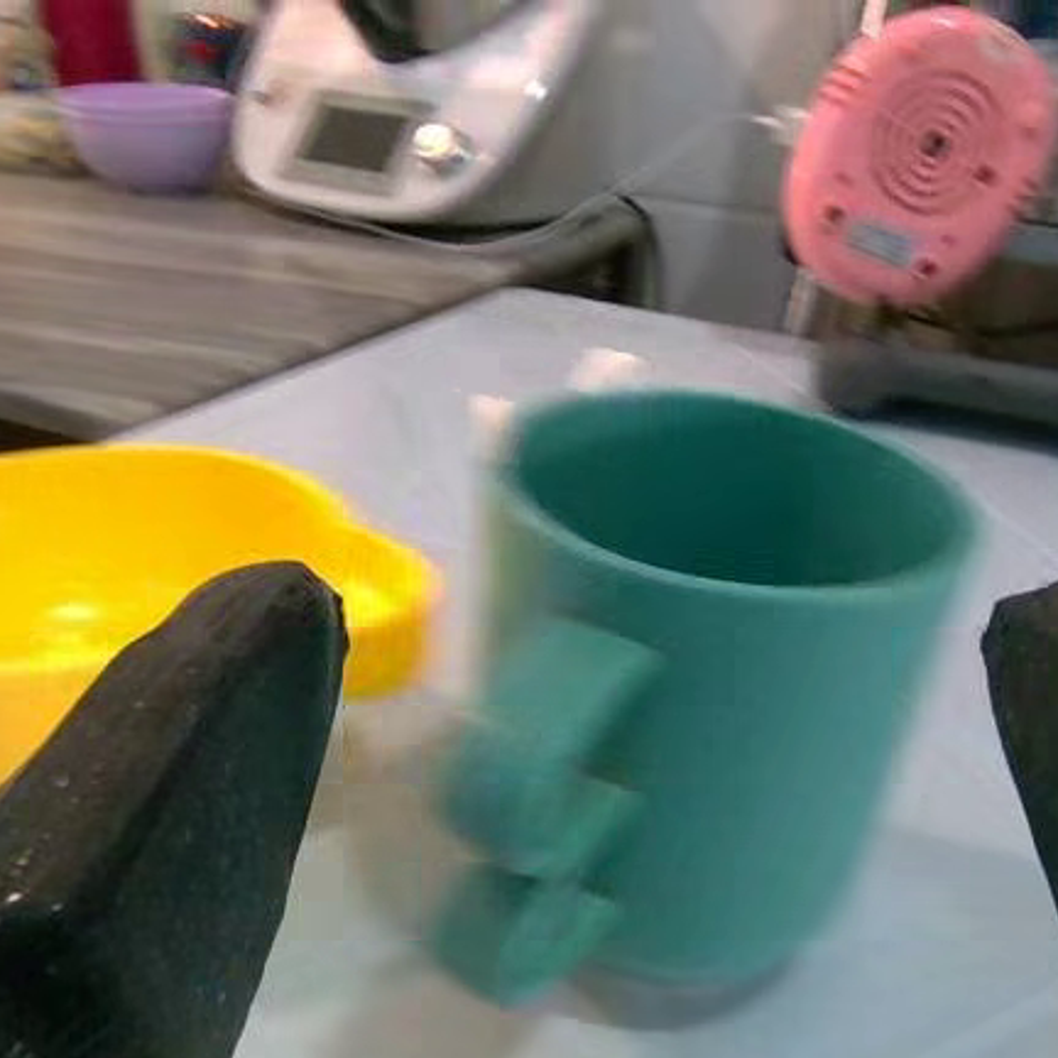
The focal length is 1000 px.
How long is the mug located at (591, 802), measured along its longest visible side in centimetres? A rough figure will do. Spell it out.
Eleven centimetres.
